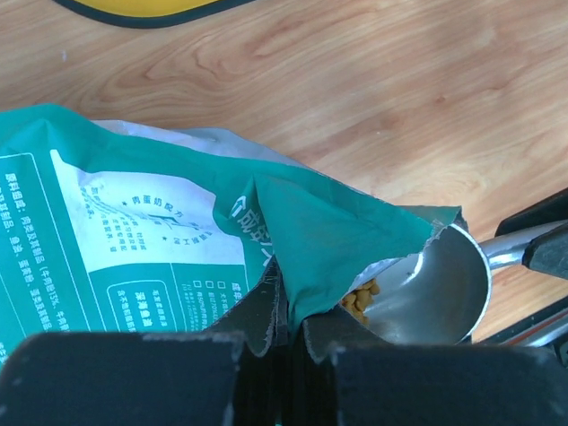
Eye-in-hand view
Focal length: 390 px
Is a scoop in the frame? yes
Can you tell how far pixel column 511, row 21 is from the camera? 334 mm
I'd like the distance from the camera to pixel column 418, row 293. 183 mm
Can you see the green pouch? yes
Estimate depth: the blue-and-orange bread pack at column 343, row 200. not in frame
